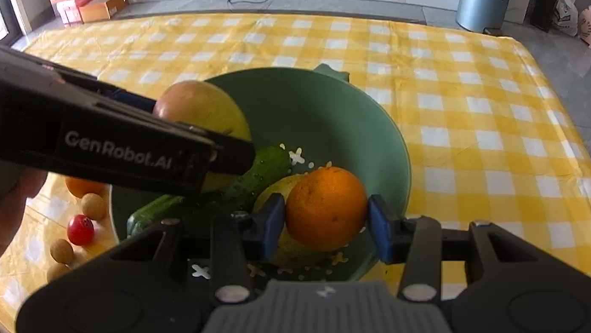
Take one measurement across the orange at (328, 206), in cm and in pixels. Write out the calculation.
Physical size ≈ 3.7 cm
Endpoints: (297, 241), (355, 177)
Apparent size = sqrt((355 - 297)^2 + (241 - 177)^2) = 86 px
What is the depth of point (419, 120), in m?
0.339
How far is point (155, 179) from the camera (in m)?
0.087
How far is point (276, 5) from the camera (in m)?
1.571
